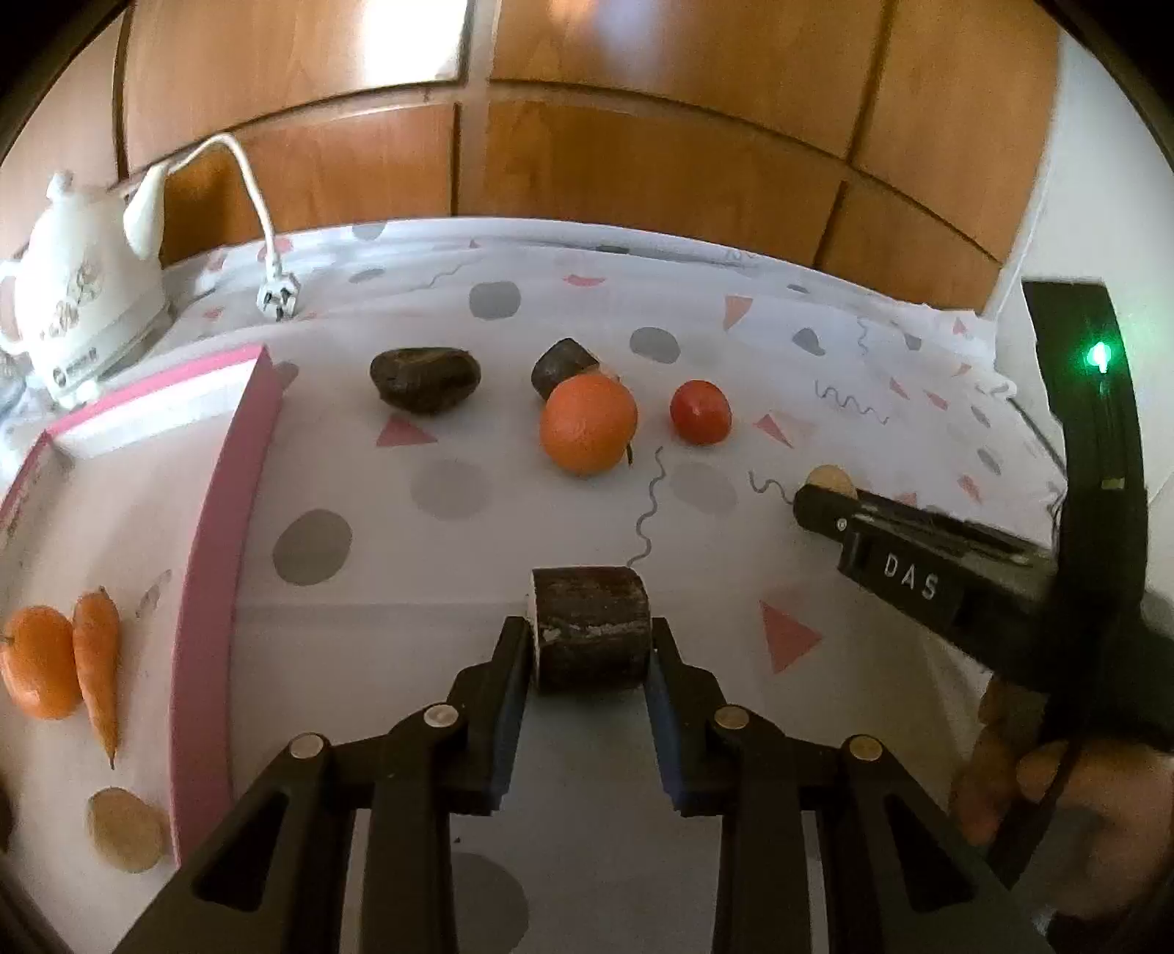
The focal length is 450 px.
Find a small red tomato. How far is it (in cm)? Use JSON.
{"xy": [698, 409], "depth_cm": 19.1}
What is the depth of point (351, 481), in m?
0.155
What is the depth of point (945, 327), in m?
0.396
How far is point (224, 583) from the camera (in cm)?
10.6
